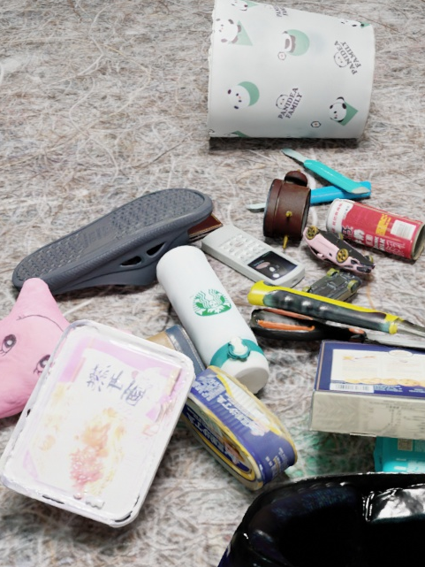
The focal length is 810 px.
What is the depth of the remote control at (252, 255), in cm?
108.2
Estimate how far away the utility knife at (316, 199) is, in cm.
120.3
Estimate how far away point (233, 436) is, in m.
0.795
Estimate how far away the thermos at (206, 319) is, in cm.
94.4
